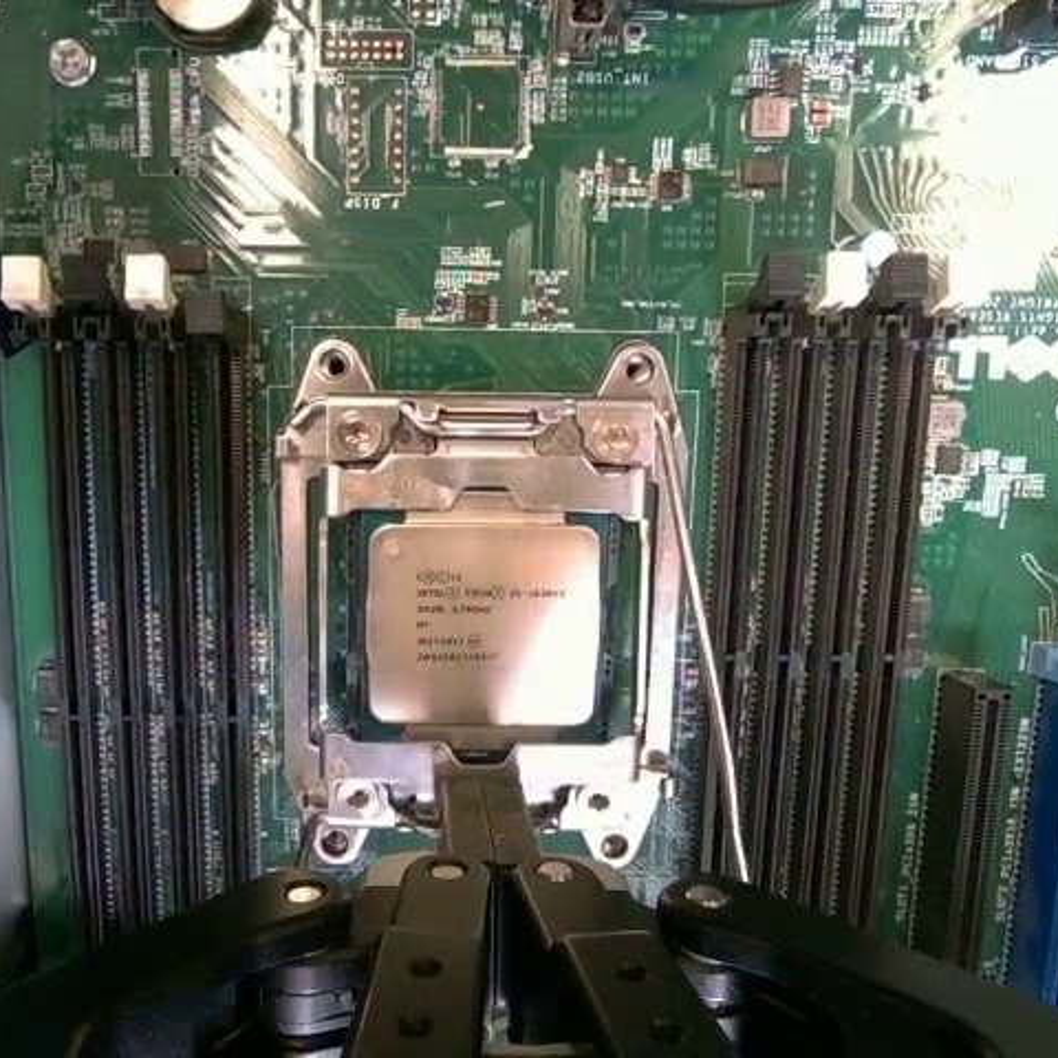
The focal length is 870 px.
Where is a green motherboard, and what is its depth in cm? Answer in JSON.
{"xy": [594, 221], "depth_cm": 15.6}
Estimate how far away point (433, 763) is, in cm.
16.3
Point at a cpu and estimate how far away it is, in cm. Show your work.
Location: (483, 627)
Endpoints: (366, 621), (599, 626)
Size in pixels = √((599 − 366)² + (626 − 621)²) = 233 px
Actual size ≈ 4.3 cm
Distance from the camera = focal length × actual size / size in pixels = 870 × 4.3 / 233 = 16.1 cm
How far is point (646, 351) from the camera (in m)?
0.16
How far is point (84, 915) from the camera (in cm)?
17.5
